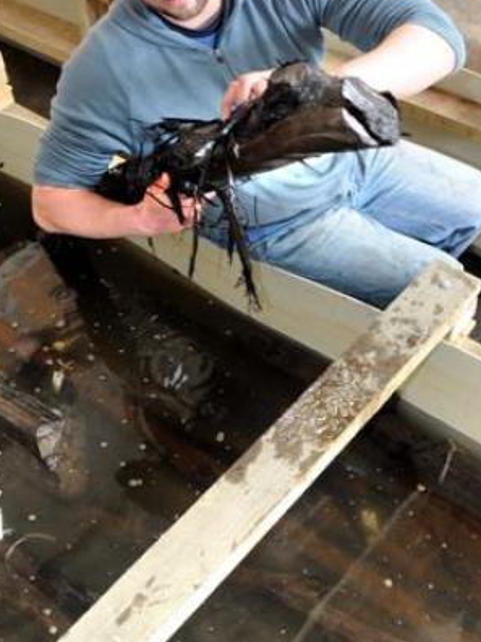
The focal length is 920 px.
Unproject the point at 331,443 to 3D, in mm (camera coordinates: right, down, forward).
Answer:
(140, 189, 1428)

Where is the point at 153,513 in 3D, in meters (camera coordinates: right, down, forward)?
(-0.16, 0.36, 1.73)

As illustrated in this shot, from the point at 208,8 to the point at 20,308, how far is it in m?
0.85

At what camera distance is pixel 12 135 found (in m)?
2.27

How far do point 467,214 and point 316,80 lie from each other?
2.77 ft

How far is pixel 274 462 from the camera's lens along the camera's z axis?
141 centimetres

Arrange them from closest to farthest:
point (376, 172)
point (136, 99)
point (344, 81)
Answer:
point (344, 81), point (136, 99), point (376, 172)

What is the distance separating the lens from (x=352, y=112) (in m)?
1.25

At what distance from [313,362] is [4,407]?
649 mm

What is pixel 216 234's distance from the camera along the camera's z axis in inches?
73.9

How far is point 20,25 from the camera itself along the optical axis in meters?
2.91

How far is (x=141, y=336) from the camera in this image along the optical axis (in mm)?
2029

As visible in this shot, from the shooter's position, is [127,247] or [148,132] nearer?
[148,132]

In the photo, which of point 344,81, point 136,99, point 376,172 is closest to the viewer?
point 344,81

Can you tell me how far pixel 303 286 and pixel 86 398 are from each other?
1.71ft

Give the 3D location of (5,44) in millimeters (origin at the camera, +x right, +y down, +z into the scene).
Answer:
(-904, -1063, 3498)

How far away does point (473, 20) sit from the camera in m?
2.43

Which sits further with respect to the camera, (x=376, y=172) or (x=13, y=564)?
(x=376, y=172)

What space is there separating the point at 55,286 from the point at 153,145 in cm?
61

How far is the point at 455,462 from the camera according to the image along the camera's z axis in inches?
68.1

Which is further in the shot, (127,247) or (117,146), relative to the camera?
(127,247)

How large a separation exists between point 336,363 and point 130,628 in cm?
55

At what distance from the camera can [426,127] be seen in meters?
2.25
